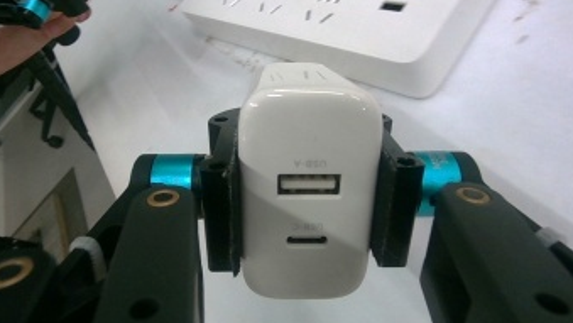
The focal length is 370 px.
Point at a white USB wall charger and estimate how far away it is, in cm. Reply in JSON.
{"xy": [310, 129], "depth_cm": 8.5}
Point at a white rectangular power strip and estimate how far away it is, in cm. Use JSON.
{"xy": [376, 16], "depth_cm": 18.0}
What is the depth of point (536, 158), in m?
0.144
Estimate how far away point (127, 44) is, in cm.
39.3
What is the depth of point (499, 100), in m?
0.161
